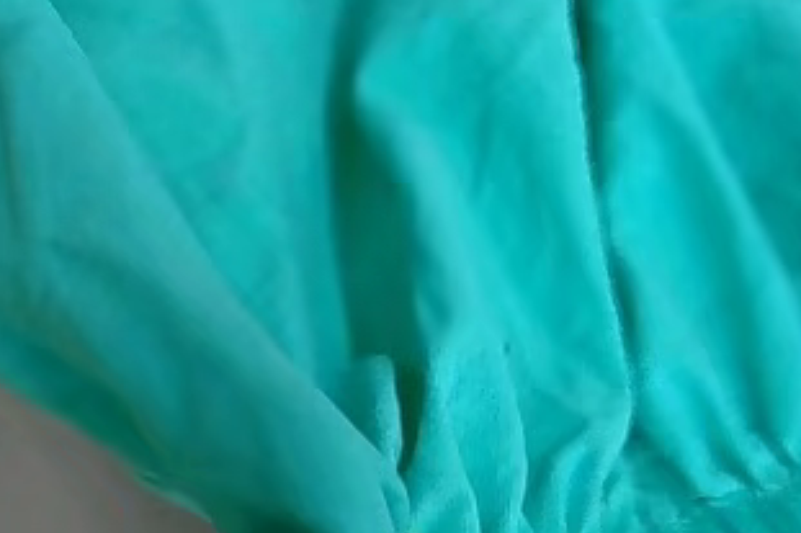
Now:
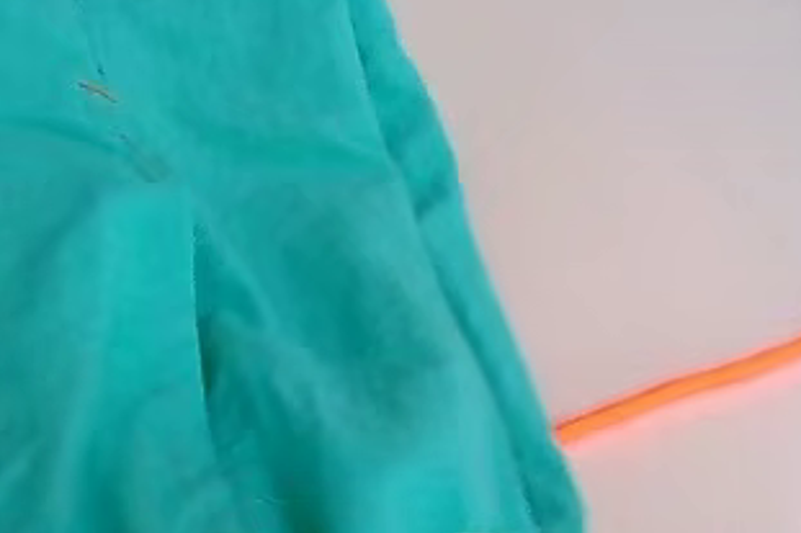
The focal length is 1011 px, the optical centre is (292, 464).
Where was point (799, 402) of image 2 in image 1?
out of view
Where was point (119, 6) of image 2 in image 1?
out of view
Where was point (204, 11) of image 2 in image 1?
out of view
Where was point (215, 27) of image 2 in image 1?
out of view
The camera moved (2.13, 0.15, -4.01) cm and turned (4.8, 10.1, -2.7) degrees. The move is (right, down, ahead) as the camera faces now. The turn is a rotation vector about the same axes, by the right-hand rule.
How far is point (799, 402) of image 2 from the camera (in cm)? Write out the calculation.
In image 1: out of view, so can't triangulate
Estimated depth ≈ 26.1 cm
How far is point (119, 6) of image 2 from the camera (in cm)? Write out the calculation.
In image 1: out of view, so can't triangulate
Estimated depth ≈ 25.0 cm
